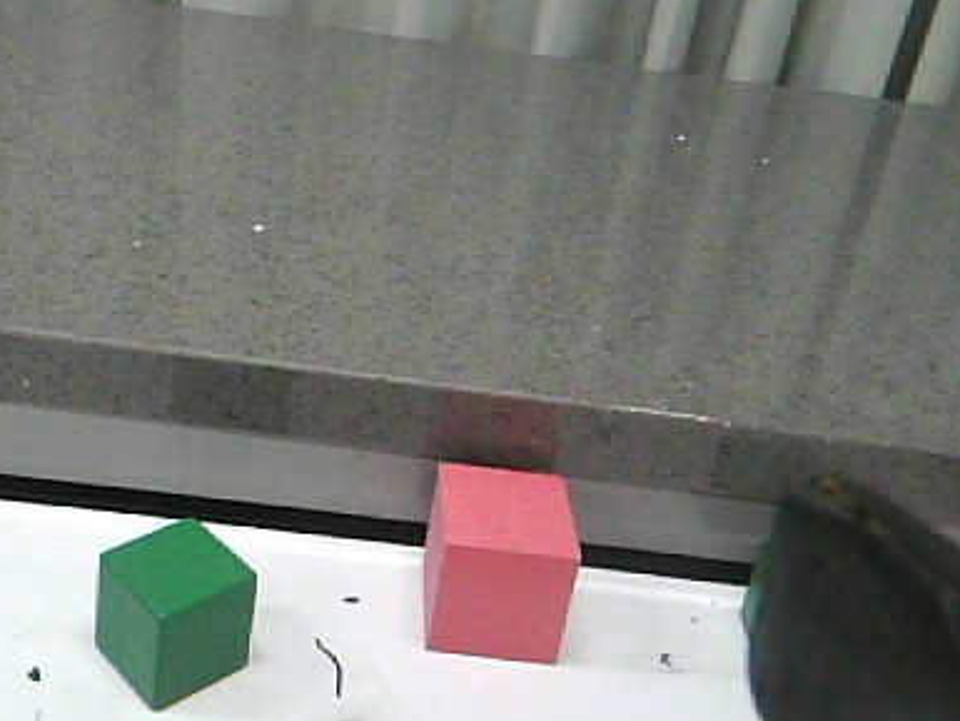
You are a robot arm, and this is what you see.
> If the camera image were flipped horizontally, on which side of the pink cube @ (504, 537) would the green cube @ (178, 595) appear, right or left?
right
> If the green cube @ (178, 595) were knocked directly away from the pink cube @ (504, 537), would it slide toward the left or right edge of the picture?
left
